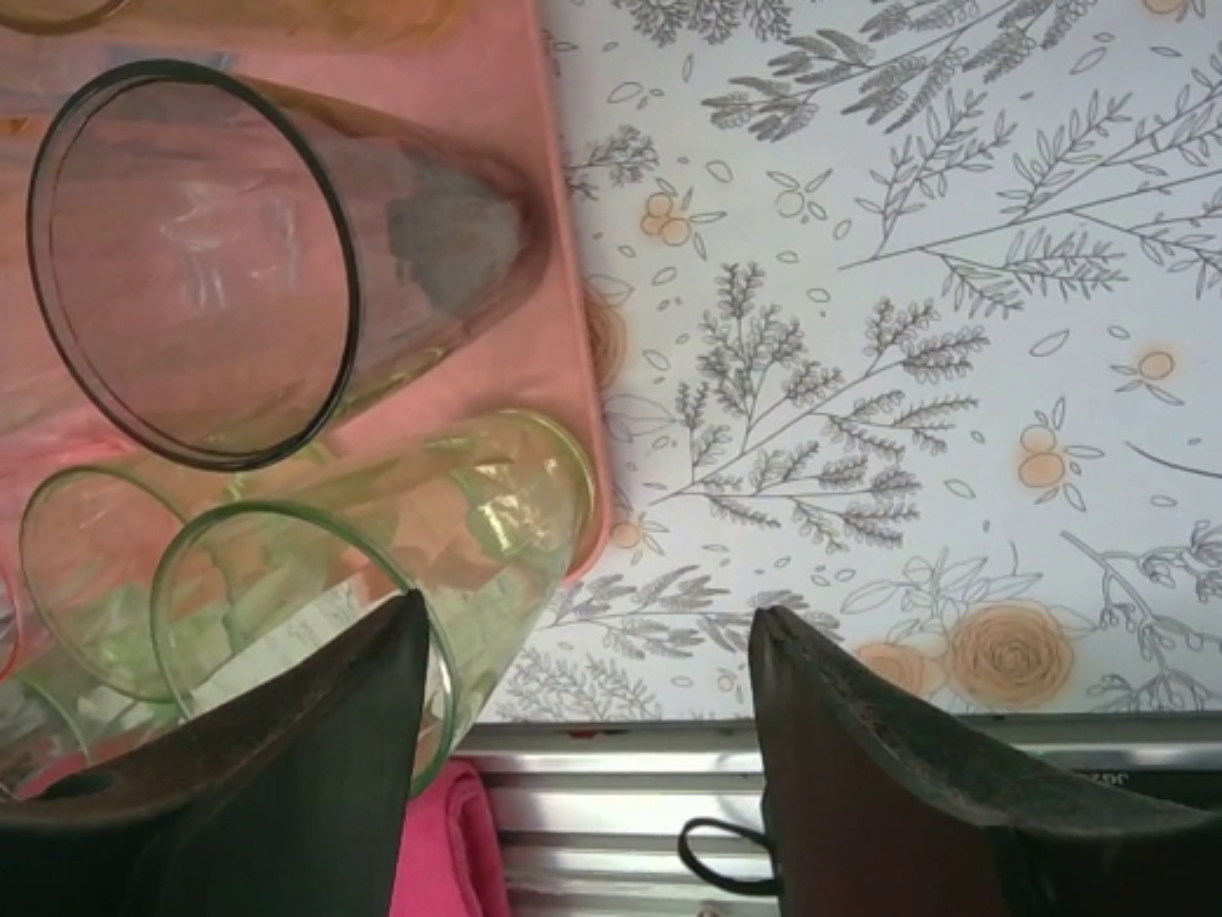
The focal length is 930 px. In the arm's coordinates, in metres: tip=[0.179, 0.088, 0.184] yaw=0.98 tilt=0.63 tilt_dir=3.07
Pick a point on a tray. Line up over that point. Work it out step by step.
Tray: pixel (481, 85)
Going straight down, the gripper lands at: (773, 401)
Error right in the picture ≈ -0.098 m
Error up in the picture ≈ 0.097 m
Picture right, in the arm's axes = (cos(yaw), sin(yaw)) = (cos(0.98), sin(0.98)) = (0.557, 0.830)
Picture up, in the arm's axes = (-sin(yaw), cos(yaw)) = (-0.830, 0.557)
Move = error right × picture right + error up × picture up = -0.098 × (0.557, 0.830) + 0.097 × (-0.830, 0.557) = (-0.135, -0.027) m
Target = tip + move = (0.179, 0.088) + (-0.135, -0.027) = (0.044, 0.061) m
Length of the move = √((-0.135)² + (-0.027)²) = 0.138 m
Lined up already (within 0.02 m)? 0.138 ≥ 0.02, so no
